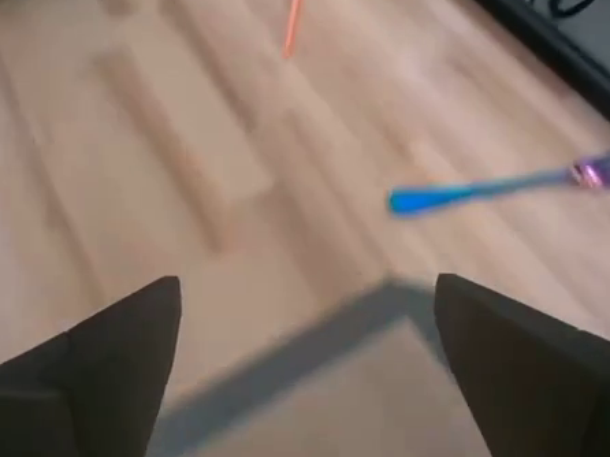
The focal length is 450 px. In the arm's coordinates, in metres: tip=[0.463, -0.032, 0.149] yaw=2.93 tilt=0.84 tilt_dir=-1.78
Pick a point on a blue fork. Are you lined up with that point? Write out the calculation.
Blue fork: pixel (520, 185)
Spot straight below the gripper: (287, 382)
Offset right in the image ≈ 0.166 m
Offset up in the image ≈ 0.131 m
Image right, in the arm's axes = (cos(yaw), sin(yaw)) = (cos(2.93), sin(2.93)) = (-0.978, 0.210)
Image up, in the arm's axes = (-sin(yaw), cos(yaw)) = (-0.210, -0.978)
Move = offset right * image right + offset up * image up = 0.166 * (-0.978, 0.210) + 0.131 * (-0.210, -0.978) = (-0.190, -0.093) m
New position = tip + move = (0.463, -0.032) + (-0.190, -0.093) = (0.273, -0.125) m
Length of the move = sqrt((-0.190)^2 + (-0.093)^2) = 0.212 m
Lined up (within 0.02 m)? 0.212 >= 0.02, so no
